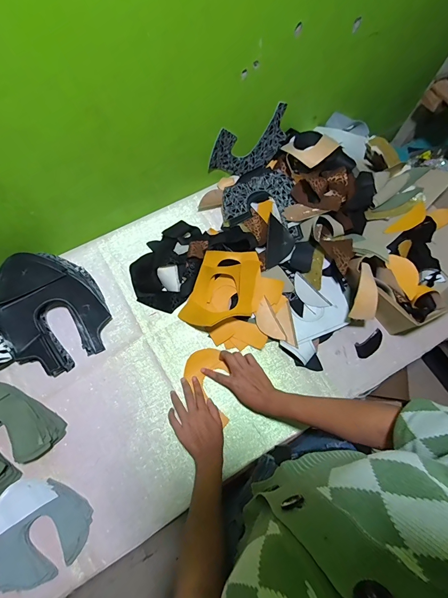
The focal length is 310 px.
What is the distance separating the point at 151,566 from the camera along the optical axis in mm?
1183

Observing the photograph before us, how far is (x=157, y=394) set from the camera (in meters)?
0.644

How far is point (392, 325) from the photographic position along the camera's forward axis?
2.177ft

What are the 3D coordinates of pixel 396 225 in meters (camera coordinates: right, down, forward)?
(0.369, -0.158, 0.671)

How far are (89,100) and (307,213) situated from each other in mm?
481

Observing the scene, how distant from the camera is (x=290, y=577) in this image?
8.77 inches

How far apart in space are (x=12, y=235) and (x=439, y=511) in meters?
0.748

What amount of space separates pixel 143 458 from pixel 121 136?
599mm

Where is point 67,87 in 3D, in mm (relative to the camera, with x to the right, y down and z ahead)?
(-220, -298, 442)

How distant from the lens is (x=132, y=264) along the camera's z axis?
2.418 feet

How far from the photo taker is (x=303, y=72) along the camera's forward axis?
0.693 meters

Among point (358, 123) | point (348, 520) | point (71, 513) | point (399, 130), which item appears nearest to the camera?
point (348, 520)

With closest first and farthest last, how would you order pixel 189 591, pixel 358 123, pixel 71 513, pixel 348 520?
1. pixel 348 520
2. pixel 189 591
3. pixel 71 513
4. pixel 358 123

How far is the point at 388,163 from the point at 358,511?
0.774 m

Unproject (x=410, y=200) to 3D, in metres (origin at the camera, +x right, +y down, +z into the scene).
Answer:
(0.415, -0.219, 0.698)

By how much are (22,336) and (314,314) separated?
606 mm

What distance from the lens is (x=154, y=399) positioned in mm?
641

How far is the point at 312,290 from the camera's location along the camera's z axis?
2.287 feet

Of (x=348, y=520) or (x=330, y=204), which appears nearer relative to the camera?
(x=348, y=520)

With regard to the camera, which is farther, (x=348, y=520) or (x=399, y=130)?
(x=399, y=130)

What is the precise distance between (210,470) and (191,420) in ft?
0.298

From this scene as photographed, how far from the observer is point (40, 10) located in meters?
0.359
